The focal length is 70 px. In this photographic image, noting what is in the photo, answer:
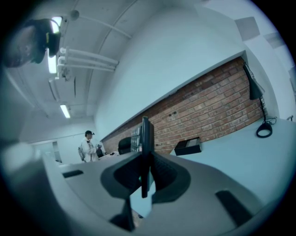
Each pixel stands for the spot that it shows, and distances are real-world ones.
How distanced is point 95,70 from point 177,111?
228.7 centimetres

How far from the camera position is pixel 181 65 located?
56.8cm

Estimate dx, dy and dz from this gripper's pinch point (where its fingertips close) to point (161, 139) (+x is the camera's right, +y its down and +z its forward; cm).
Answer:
(19.7, 27.3, 86.3)

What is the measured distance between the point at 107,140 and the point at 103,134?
15.34 inches

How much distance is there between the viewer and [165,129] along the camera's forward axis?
0.910 metres

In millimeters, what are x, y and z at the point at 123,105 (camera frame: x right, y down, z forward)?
(-461, -217, 1244)

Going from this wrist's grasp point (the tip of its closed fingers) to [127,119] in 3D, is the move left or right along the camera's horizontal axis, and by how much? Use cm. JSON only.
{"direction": "left", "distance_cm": 38.1}

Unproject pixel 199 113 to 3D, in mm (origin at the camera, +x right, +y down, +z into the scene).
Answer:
(542, -44, 636)

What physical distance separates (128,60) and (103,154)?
149.19 inches

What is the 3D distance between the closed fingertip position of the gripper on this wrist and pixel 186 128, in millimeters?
779

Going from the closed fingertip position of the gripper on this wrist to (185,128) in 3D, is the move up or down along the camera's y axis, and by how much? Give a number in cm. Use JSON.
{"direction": "down", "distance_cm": 7.2}

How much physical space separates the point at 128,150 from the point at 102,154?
2728mm

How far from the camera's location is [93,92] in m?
2.089

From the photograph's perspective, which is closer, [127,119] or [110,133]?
[127,119]

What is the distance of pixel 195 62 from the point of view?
0.479 metres

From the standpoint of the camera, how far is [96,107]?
8.831 feet

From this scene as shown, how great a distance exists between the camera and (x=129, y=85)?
3.561 ft

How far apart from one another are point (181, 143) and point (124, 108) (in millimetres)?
1092

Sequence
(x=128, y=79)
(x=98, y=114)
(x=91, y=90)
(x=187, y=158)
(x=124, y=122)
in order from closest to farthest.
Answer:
(x=187, y=158) < (x=128, y=79) < (x=124, y=122) < (x=91, y=90) < (x=98, y=114)

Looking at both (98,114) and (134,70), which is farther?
(98,114)

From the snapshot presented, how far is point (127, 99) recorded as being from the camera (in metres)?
1.152

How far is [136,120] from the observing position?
4.143ft

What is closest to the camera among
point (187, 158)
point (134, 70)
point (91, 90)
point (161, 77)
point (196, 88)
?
point (187, 158)

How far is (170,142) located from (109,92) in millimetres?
1873

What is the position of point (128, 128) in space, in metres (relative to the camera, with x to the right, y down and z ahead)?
(-0.422, 0.243, 1.456)

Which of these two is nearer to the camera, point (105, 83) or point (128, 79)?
point (128, 79)

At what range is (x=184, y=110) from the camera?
0.740 meters
